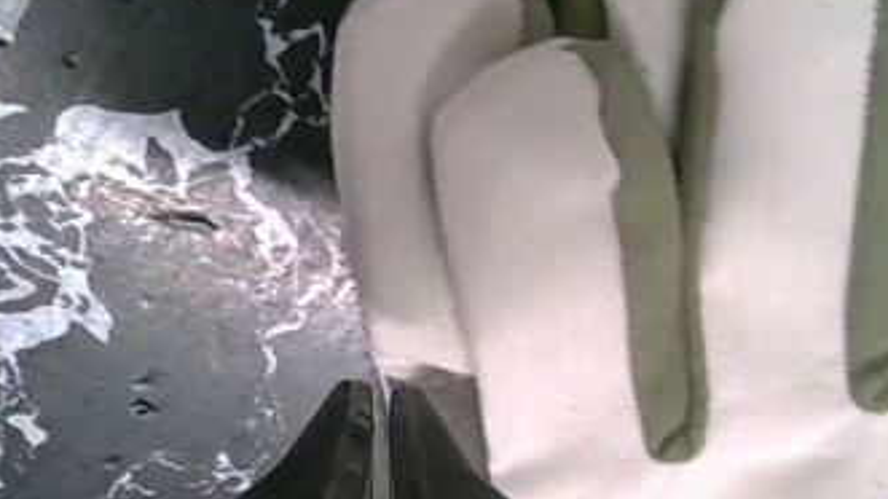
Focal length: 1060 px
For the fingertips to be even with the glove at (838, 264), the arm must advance 2 cm.
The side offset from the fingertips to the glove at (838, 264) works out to 7 cm to the right.
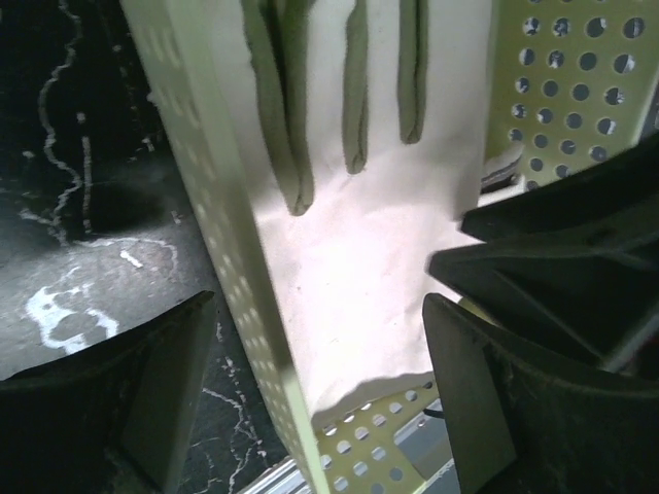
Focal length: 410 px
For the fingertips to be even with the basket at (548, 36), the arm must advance 14 cm.
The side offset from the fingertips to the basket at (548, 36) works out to 12 cm to the right.
